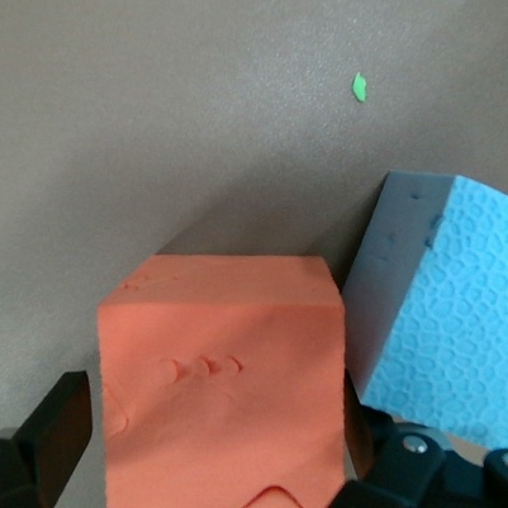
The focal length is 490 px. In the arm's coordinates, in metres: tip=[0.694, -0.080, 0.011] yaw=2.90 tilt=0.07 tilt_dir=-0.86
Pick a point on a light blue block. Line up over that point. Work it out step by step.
Light blue block: at (501, 317)
Where the gripper would land: (216, 384)
Error right in the image ≈ 0.074 m
Error up in the image ≈ 0.036 m
Image right, in the arm's axes = (cos(yaw), sin(yaw)) = (cos(2.90), sin(2.90)) = (-0.971, 0.239)
Image up, in the arm's axes = (-sin(yaw), cos(yaw)) = (-0.239, -0.971)
Move = error right * image right + error up * image up = 0.074 * (-0.971, 0.239) + 0.036 * (-0.239, -0.971) = (-0.080, -0.017) m
New position = tip + move = (0.694, -0.080) + (-0.080, -0.017) = (0.614, -0.097) m
Distance to move = sqrt((-0.080)^2 + (-0.017)^2) = 0.082 m
Lined up to begin with (within 0.02 m)? 0.082 >= 0.02, so no
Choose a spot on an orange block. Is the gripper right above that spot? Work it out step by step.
Orange block: at (222, 349)
Where the gripper would land: (216, 384)
Error right in the image ≈ 0.007 m
Error up in the image ≈ 0.027 m
Image right, in the arm's axes = (cos(yaw), sin(yaw)) = (cos(2.90), sin(2.90)) = (-0.971, 0.239)
Image up, in the arm's axes = (-sin(yaw), cos(yaw)) = (-0.239, -0.971)
Move = error right * image right + error up * image up = 0.007 * (-0.971, 0.239) + 0.027 * (-0.239, -0.971) = (-0.013, -0.025) m
New position = tip + move = (0.694, -0.080) + (-0.013, -0.025) = (0.681, -0.105) m
Distance to move = sqrt((-0.013)^2 + (-0.025)^2) = 0.028 m
Lined up (within 0.02 m)? 0.028 >= 0.02, so no
